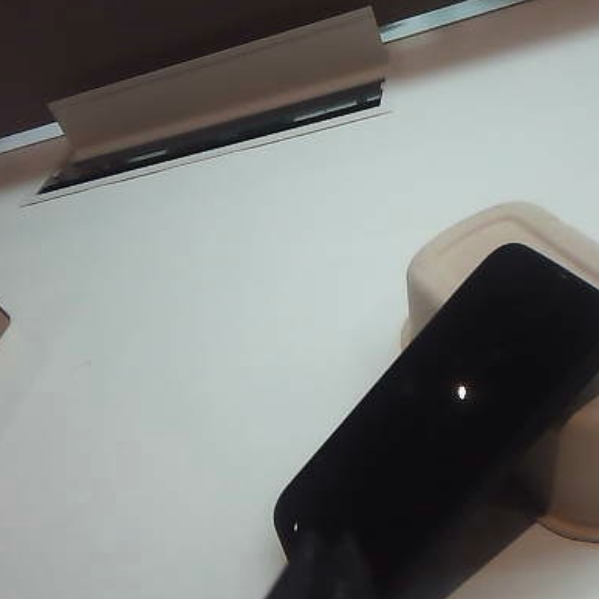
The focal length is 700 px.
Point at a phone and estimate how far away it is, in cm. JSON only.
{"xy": [407, 479], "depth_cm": 27.1}
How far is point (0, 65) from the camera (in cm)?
76.5
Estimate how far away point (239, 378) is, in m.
0.415
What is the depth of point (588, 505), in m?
0.273
